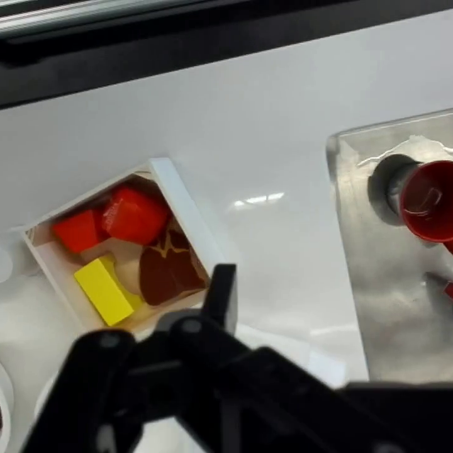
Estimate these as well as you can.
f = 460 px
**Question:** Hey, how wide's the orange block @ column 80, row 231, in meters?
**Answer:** roughly 0.040 meters

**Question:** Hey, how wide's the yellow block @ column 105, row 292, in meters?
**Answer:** roughly 0.033 meters

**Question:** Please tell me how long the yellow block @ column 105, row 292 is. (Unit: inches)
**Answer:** roughly 2.4 inches

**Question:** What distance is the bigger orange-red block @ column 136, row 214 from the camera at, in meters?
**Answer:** roughly 0.396 meters

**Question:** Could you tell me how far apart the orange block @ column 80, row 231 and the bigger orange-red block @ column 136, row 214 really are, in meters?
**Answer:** roughly 0.057 meters

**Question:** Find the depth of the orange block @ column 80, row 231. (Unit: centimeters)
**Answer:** roughly 41.1 centimeters

